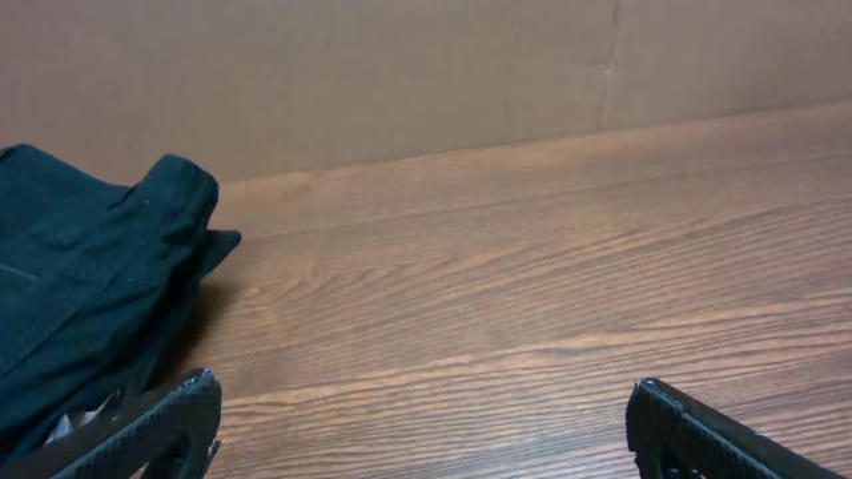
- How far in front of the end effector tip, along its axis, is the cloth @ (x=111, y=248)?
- about 160mm
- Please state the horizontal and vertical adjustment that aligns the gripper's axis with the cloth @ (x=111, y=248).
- 192mm to the left, 46mm down
